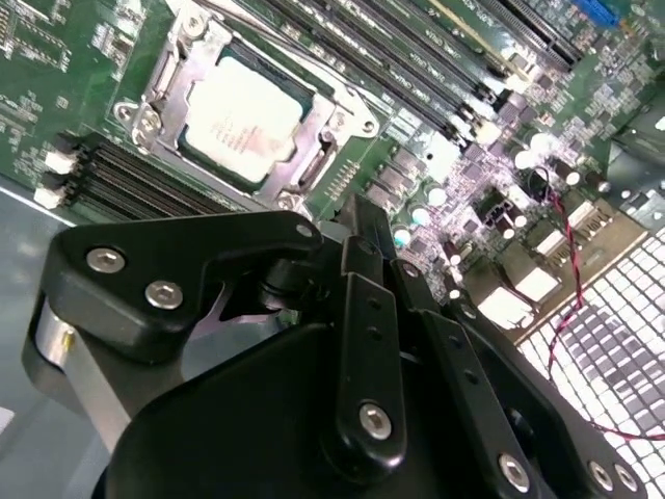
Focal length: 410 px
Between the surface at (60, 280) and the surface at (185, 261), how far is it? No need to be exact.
~21 millimeters
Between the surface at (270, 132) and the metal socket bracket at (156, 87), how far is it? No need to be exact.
~51 millimeters
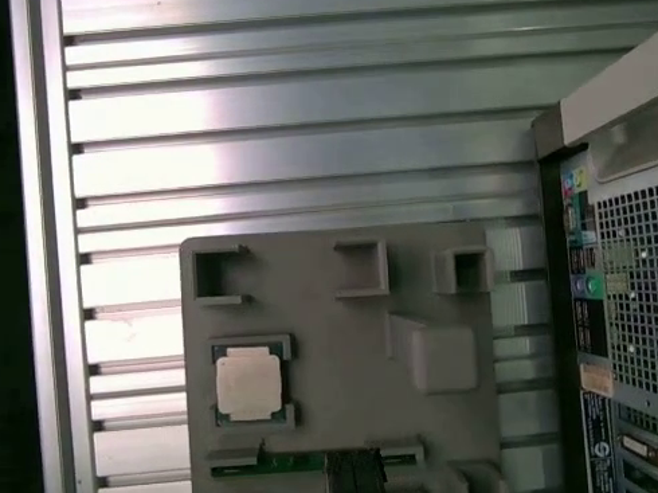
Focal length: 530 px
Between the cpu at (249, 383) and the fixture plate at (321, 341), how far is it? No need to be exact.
~58 millimeters
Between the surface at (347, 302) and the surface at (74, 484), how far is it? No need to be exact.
~234 millimeters
